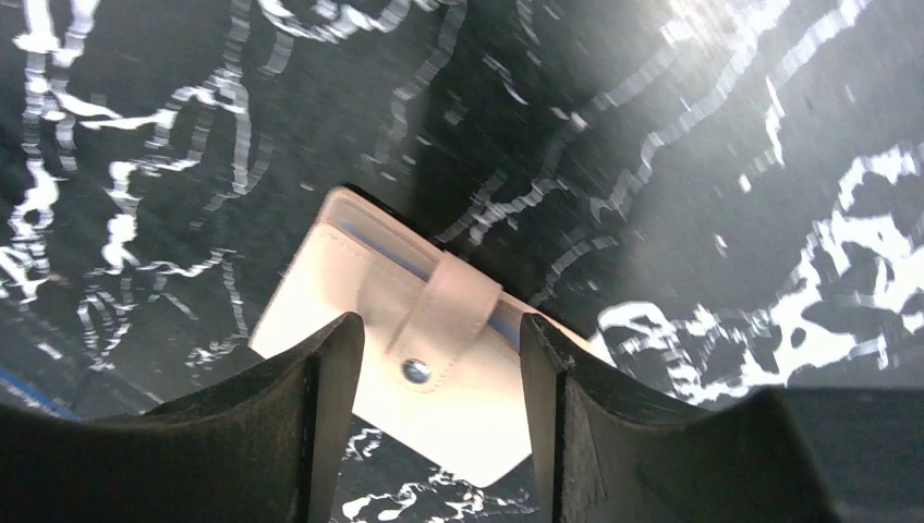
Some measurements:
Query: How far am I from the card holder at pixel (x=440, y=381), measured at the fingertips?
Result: 2.6 cm
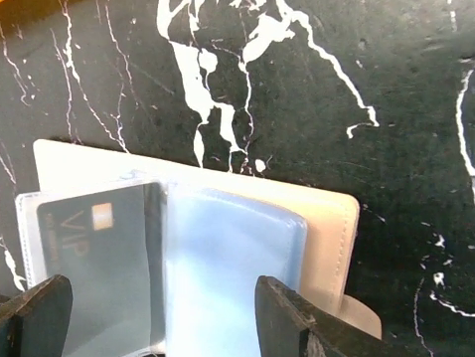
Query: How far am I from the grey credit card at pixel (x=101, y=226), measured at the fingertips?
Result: 4.3 cm
